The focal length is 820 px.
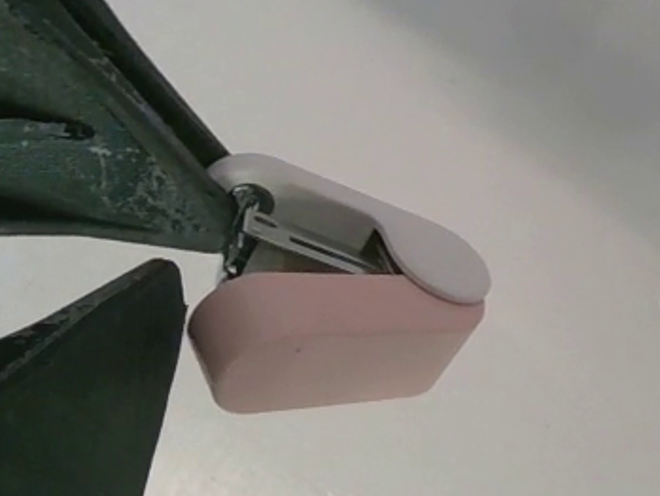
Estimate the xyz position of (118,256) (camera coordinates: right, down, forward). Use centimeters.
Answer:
(-7.7, 0.2, 31.4)

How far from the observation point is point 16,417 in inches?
3.70

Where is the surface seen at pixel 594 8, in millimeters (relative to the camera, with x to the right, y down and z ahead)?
(90, -82, 264)

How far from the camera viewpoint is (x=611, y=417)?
254 millimetres

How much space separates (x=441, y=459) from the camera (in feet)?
0.887

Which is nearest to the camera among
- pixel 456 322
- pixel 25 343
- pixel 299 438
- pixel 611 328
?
pixel 25 343

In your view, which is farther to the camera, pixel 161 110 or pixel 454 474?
pixel 454 474

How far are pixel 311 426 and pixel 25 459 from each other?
194mm

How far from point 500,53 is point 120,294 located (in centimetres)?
18.7

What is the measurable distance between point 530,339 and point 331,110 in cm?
10.6

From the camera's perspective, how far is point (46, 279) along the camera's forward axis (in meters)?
0.322

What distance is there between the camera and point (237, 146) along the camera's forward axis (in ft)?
0.990

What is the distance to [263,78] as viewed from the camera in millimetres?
300

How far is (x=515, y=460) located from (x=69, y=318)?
18.4 cm

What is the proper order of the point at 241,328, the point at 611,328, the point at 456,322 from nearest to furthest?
the point at 241,328 < the point at 456,322 < the point at 611,328

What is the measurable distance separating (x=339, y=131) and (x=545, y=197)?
0.252 feet

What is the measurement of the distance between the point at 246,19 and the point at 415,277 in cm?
17.1

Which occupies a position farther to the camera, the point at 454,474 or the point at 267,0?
the point at 267,0

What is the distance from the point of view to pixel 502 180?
0.886 ft

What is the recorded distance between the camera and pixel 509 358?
26.5 cm

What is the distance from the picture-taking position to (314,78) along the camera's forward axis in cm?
29.4

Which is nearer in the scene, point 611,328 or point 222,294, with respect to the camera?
point 222,294

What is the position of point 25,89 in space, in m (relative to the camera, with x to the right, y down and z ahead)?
(-0.055, -0.029, 0.154)
